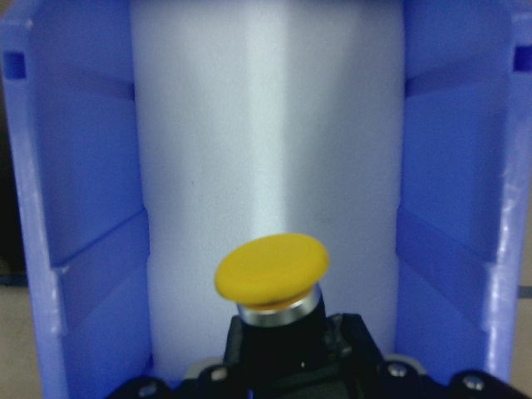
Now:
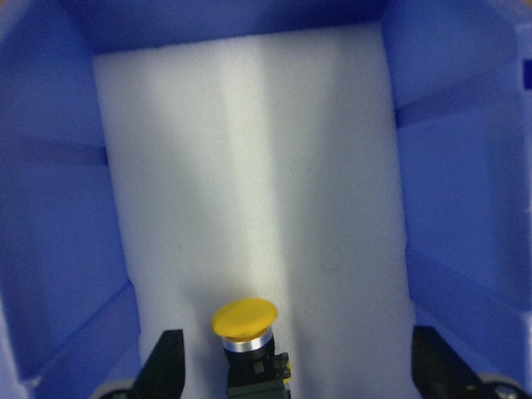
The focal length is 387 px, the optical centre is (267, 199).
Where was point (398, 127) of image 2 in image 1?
[406, 96]
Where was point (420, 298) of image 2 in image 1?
[402, 256]
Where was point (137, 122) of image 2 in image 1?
[165, 63]
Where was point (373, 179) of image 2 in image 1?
[376, 143]
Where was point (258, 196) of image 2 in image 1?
[268, 146]
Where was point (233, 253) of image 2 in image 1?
[239, 195]
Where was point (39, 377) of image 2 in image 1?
[67, 267]
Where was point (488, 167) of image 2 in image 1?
[474, 139]
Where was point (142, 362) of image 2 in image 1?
[149, 280]
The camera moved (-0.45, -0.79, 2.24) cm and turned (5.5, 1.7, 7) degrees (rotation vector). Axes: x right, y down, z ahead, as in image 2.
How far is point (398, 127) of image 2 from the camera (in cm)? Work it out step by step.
Same point in image 1: (406, 96)
Lens distortion: small
Corrected for the turn = (406, 96) rotated by (-5.5, -1.7, -7) degrees = (379, 121)
Disparity in x = 379 - 398 = -19 px
Pixels from centre = 379 - 267 = 112 px
Depth = (focal length · move right - pixels from centre · move ahead) / disparity = (387 · (-0.45) - 112 · 2.24) / (-19) = (-174.15 - 250.88) / (-19) = -425.03 / (-19) = 22.4 cm
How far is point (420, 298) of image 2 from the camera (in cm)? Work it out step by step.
Same point in image 1: (402, 256)
Lens distortion: small
Corrected for the turn = (402, 256) rotated by (-5.5, -1.7, -7) degrees = (400, 277)
Disparity in y = 277 - 298 = -21 px
Pixels from centre = 277 - 199 = 78 px
Depth = (focal length · move down - pixels from centre · move ahead) / disparity = (387 · (-0.79) - 78 · 2.24) / (-21) = (-305.73 - 174.72) / (-21) = -480.45 / (-21) = 22.9 cm
